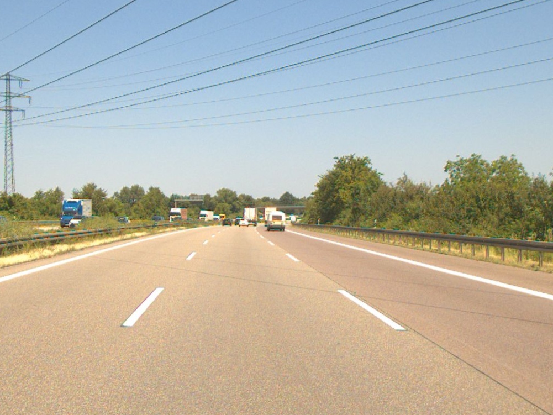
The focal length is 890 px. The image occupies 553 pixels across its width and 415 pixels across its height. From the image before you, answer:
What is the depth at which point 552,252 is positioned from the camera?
1279 inches

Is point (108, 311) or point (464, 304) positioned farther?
point (464, 304)

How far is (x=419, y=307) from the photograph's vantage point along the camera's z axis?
15.2 m

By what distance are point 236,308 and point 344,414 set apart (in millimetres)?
7963

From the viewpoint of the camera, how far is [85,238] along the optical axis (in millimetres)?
45701

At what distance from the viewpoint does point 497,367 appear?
9.22 metres

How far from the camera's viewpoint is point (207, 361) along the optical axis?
367 inches

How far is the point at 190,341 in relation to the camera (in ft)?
35.5

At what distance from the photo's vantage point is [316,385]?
8149 millimetres

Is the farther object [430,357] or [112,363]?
[430,357]

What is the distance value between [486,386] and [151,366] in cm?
327

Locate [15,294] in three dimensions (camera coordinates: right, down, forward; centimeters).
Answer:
(-501, 160, 1700)

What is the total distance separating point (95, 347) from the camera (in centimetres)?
1019

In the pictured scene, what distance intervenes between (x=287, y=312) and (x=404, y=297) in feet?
11.5

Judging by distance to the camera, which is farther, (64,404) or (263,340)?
(263,340)

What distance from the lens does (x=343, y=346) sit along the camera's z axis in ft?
34.6

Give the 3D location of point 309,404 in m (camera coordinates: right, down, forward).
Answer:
(0.27, 1.54, 7.35)

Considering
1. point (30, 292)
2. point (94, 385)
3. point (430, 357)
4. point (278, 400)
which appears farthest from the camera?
point (30, 292)

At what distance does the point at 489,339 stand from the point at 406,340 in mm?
1109

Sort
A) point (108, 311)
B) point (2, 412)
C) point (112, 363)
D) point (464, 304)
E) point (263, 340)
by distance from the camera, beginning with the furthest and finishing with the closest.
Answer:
point (464, 304) > point (108, 311) > point (263, 340) > point (112, 363) > point (2, 412)

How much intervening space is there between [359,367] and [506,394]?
1.70 meters

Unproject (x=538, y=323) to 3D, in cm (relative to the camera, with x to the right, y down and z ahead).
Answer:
(378, 160, 1303)

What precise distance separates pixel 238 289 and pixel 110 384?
10385 mm
